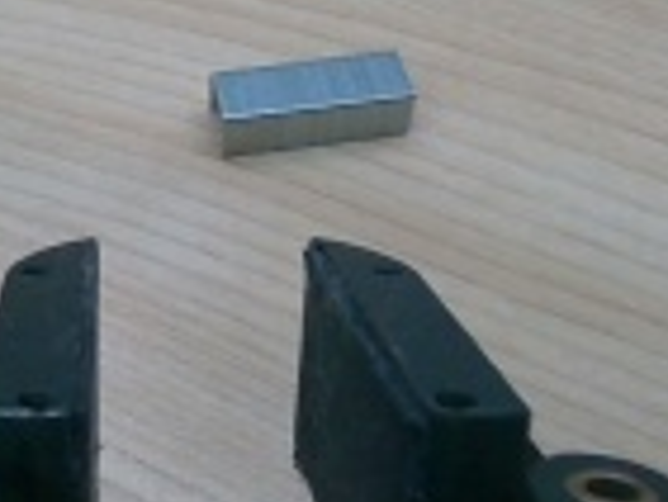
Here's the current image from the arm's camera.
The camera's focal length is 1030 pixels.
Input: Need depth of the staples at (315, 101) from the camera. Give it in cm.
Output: 18.5 cm
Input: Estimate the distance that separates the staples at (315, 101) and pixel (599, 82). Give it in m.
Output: 0.057 m
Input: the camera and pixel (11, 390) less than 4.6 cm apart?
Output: no
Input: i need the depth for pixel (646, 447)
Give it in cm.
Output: 16.1 cm
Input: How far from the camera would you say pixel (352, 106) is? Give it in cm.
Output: 18.6 cm
